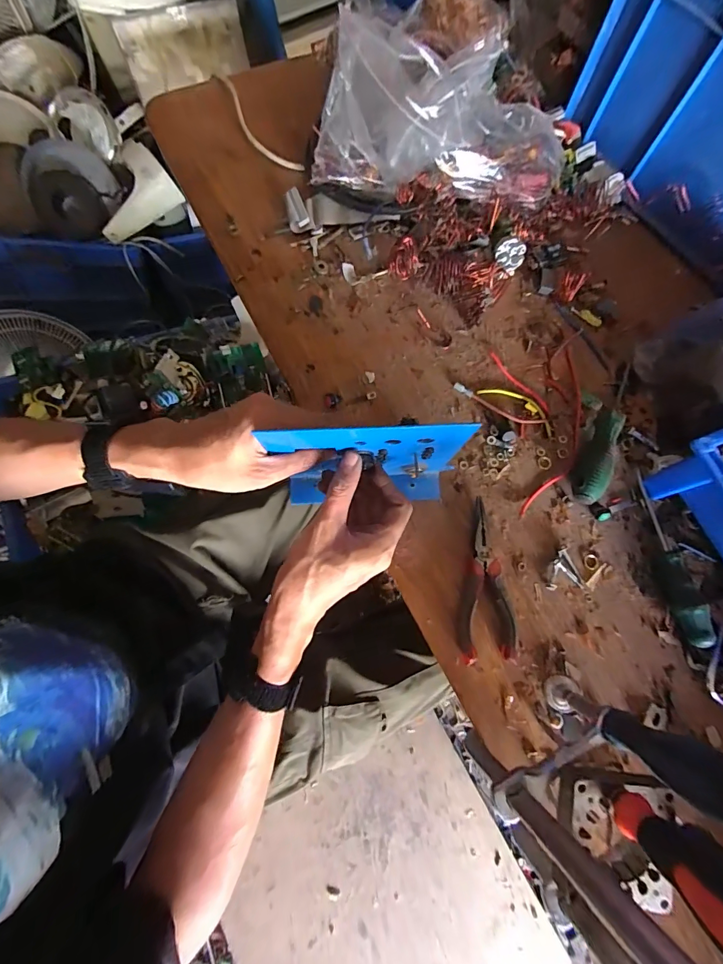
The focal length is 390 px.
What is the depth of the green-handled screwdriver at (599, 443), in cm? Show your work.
Edge pixels: (630, 365), (581, 504)
Actual span parallel to the image plane ≈ 16.0 cm
Span in the image = √((630 − 581)² + (504 − 365)²) = 147 px
Distance from the camera = focal length × actual span ÷ span in the image = 390 × 16.0 ÷ 147 = 42.4 cm
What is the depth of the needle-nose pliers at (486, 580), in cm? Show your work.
Edge pixels: (481, 497), (502, 655)
Actual span parallel to the image plane ≈ 15.7 cm
Span in the image = √((502 − 481)² + (655 − 497)²) = 159 px
Distance from the camera = focal length × actual span ÷ span in the image = 390 × 15.7 ÷ 159 = 38.5 cm
